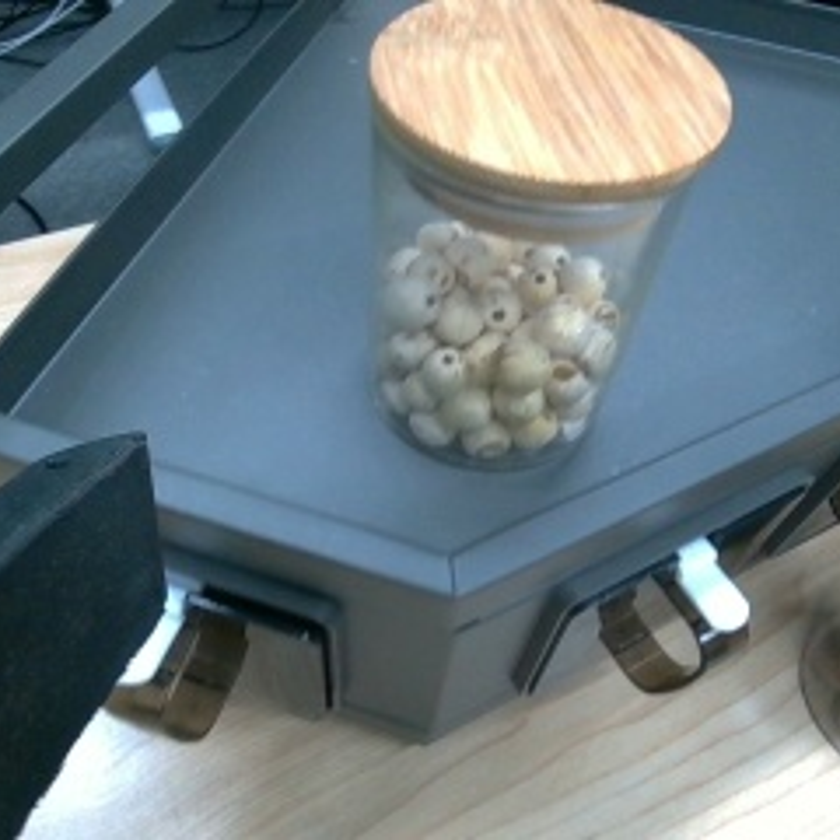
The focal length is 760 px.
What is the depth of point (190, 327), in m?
0.19
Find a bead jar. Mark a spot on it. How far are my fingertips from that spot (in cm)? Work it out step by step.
Where the fingertips would meet: at (498, 471), depth ~ 11.4 cm
Bead jar: at (554, 106), depth ~ 12.6 cm
Forward = object depth - fingertip depth = 12.6 - 11.4 = 1.2 cm
Right of the fingertips ~ 1.0 cm
Down from the fingertips ~ -6.0 cm
Distance = sqrt(forward**2 + right**2 + down**2) = sqrt(1.2**2 + 1.0**2 + (-6.0)**2) = 6.2 cm
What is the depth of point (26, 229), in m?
1.48
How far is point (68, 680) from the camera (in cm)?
7.6
